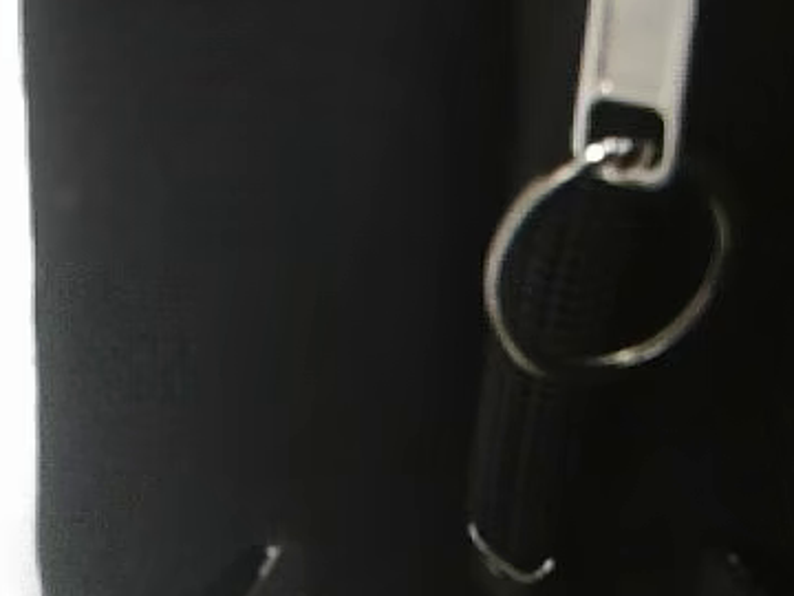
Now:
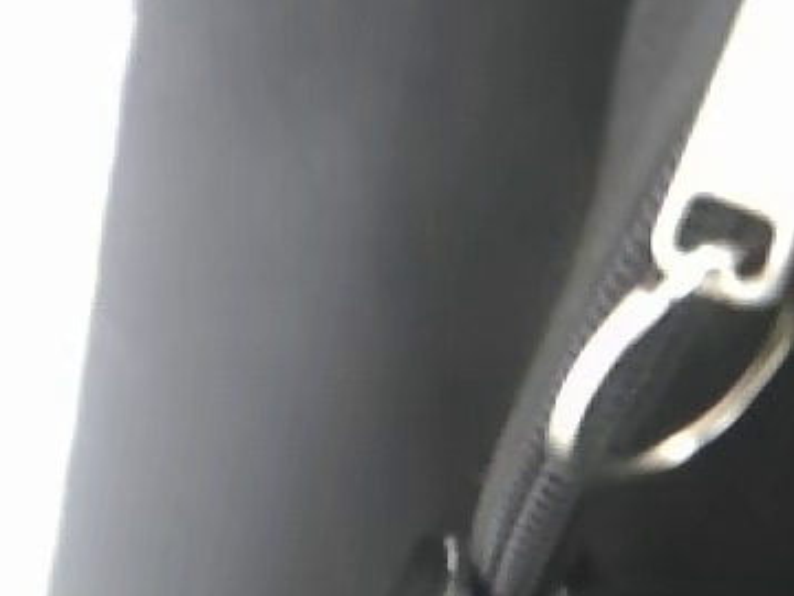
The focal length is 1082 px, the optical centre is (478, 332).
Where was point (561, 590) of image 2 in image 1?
on the gripper
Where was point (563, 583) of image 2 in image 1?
on the gripper
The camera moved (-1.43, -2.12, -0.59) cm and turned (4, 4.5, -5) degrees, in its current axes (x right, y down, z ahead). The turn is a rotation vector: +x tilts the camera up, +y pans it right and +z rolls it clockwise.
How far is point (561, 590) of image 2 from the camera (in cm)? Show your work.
Match in image 1: it moves with the camera, so can't triangulate
Estimated depth ≈ 10.3 cm
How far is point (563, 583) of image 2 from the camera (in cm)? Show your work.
Match in image 1: it moves with the camera, so can't triangulate
Estimated depth ≈ 10.4 cm
